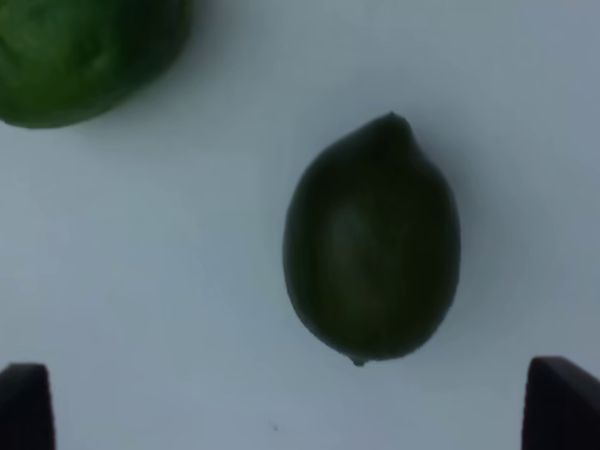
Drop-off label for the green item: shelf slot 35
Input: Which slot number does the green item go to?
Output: It goes to slot 35.
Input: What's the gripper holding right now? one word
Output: Nothing
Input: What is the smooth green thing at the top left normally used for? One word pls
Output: Eating
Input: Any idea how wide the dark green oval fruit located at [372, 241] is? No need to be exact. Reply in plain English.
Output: Edge to edge, the dark green oval fruit located at [372, 241] spans 62 mm.
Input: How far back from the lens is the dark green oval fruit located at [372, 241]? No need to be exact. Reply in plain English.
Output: The dark green oval fruit located at [372, 241] has a depth from the camera of 214 mm.
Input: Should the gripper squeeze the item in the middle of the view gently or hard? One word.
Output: Gently
